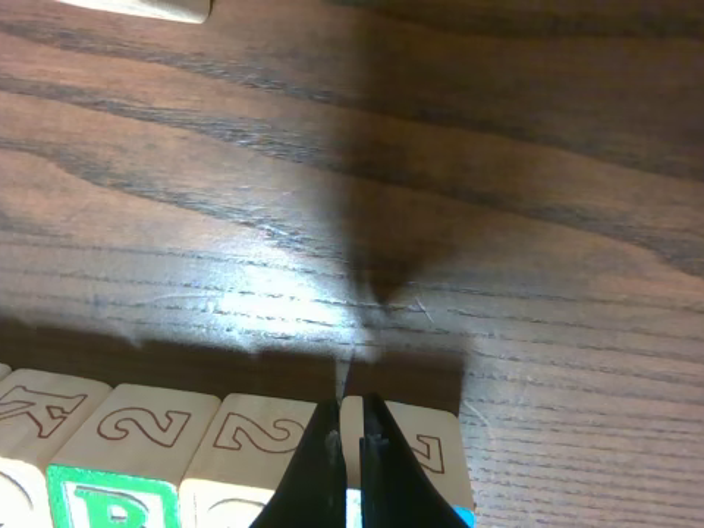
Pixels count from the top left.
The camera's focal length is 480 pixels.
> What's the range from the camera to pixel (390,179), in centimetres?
10.3 cm.
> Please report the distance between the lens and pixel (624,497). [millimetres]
127 mm.
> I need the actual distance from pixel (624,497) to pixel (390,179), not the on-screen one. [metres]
0.105 m.
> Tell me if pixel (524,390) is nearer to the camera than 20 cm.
Yes.
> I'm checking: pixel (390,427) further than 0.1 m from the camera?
No.
